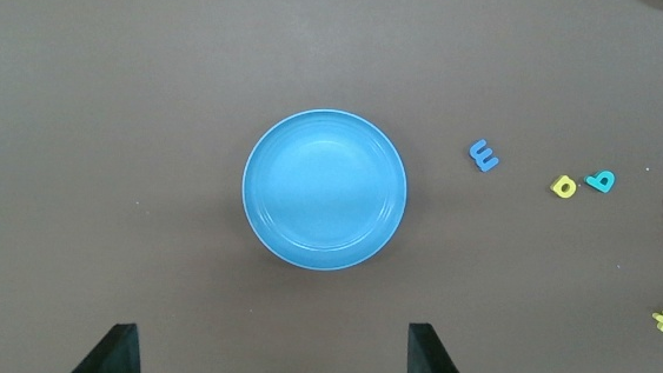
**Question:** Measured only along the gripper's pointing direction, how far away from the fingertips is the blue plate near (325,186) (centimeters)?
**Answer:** 40.3 centimeters

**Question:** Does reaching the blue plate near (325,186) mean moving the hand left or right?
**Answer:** right

